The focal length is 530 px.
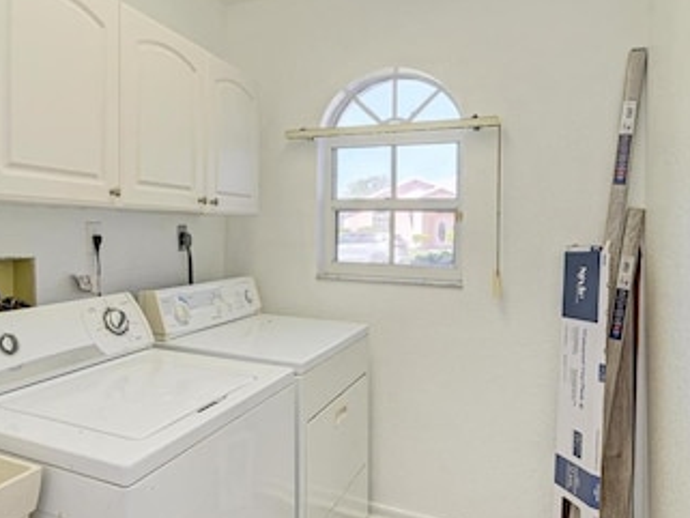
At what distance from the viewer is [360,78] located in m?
2.57

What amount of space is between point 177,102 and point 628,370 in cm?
193

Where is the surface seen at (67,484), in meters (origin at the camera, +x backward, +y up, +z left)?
(-1.03, -0.45, 0.57)

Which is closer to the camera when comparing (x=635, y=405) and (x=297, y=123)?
(x=635, y=405)

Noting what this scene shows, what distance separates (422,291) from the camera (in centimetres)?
254

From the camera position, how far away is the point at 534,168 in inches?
93.5

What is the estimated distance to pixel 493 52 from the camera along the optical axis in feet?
7.86

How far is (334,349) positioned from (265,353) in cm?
30

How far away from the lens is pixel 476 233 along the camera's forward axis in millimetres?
2468

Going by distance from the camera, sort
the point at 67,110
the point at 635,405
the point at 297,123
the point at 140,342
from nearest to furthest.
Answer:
the point at 67,110 → the point at 140,342 → the point at 635,405 → the point at 297,123

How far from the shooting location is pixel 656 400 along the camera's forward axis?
2.06 metres

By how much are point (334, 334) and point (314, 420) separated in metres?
0.46

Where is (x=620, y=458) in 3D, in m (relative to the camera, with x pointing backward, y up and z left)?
(-2.17, -0.71, -0.96)

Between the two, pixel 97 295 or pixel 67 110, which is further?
pixel 97 295

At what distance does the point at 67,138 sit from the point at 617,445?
7.12 ft

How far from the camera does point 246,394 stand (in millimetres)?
1424

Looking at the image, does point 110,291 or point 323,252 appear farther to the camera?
point 323,252

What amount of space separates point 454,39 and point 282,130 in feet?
2.97

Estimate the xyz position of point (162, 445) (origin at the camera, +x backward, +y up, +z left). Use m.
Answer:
(-1.08, -0.38, 0.39)

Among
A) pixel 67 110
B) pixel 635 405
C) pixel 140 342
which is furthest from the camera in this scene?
pixel 635 405

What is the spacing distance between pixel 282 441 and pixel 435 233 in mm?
1323

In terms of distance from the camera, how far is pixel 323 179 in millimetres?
2710

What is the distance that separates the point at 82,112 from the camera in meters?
1.43
